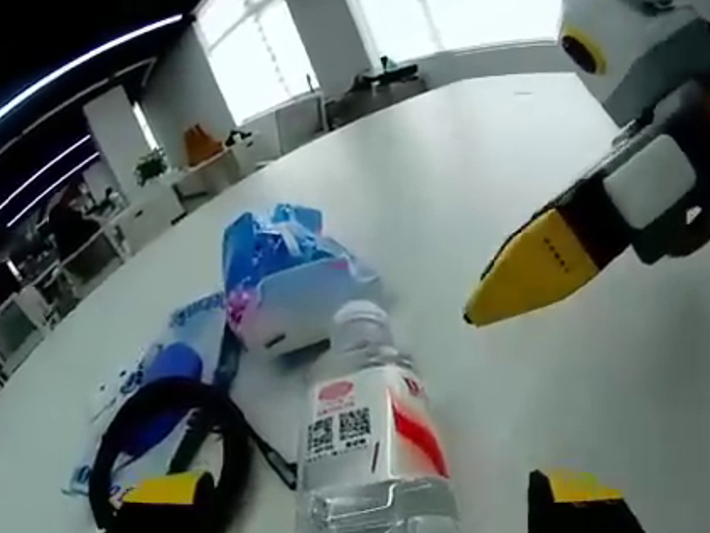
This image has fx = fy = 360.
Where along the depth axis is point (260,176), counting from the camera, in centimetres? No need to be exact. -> It's roughly 90 centimetres from the lens.
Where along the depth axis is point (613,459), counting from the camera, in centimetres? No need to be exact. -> It's roughly 11 centimetres from the lens.
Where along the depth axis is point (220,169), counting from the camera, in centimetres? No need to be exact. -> It's roughly 317 centimetres from the lens.
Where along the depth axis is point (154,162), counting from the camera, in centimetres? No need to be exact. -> It's roughly 324 centimetres from the lens.
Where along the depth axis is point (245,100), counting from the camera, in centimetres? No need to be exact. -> It's roughly 398 centimetres from the lens.
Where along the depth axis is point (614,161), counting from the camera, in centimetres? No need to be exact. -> It's roughly 9 centimetres from the lens.
